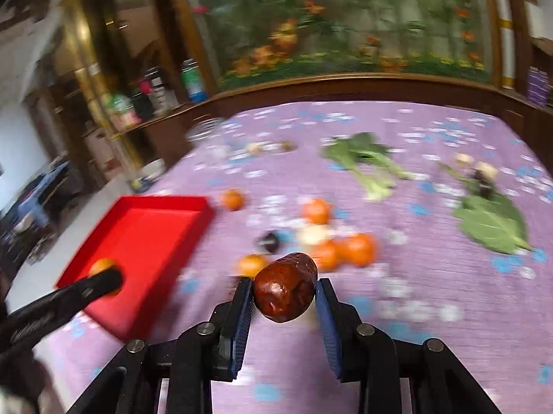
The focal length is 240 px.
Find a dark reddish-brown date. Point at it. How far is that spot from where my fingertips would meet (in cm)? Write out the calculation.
Where the fingertips would meet: pixel (284, 287), depth ≈ 12.9 cm
Dark reddish-brown date: pixel (286, 287), depth ≈ 10.6 cm
Forward = object depth - fingertip depth = 10.6 - 12.9 = -2.3 cm
Right of the fingertips ≈ 0.1 cm
Down from the fingertips ≈ -0.6 cm
Total distance = √(forward² + right² + down²) = √((-2.3)² + 0.1² + (-0.6)²) = 2.4 cm
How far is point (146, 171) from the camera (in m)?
1.842
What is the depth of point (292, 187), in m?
0.365
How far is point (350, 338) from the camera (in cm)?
7.4
